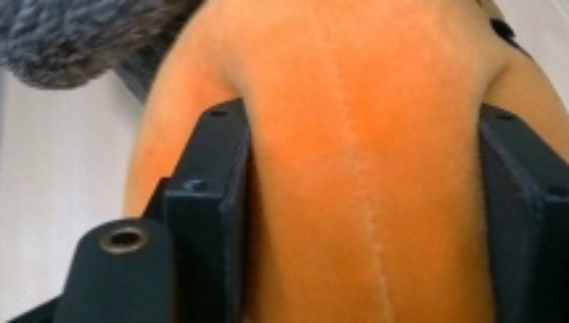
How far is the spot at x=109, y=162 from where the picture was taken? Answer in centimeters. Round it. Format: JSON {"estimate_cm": 23}
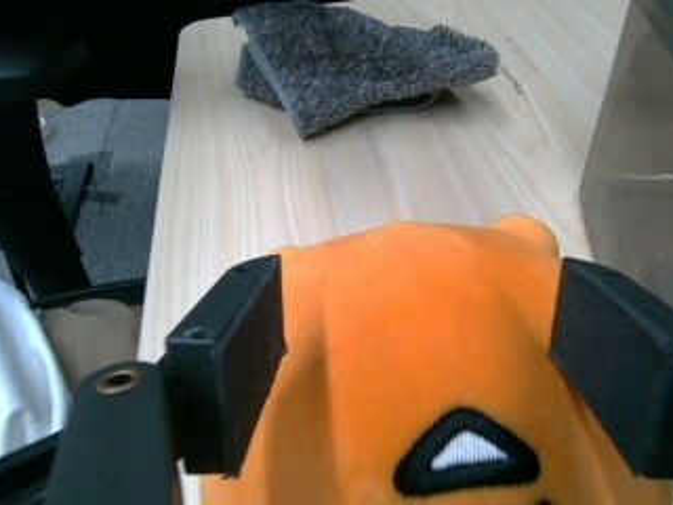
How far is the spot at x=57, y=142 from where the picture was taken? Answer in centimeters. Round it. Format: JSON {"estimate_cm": 151}
